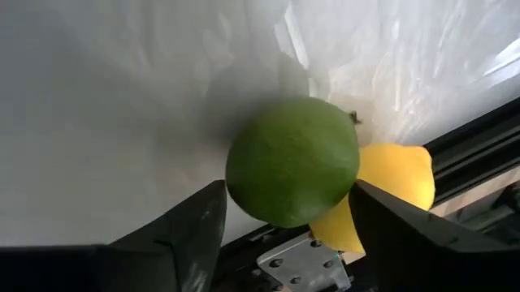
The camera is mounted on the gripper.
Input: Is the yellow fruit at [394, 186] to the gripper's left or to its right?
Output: Right.
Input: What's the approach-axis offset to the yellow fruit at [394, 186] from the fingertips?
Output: 1.0 centimetres.
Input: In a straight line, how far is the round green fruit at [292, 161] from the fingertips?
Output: 2.2 centimetres.
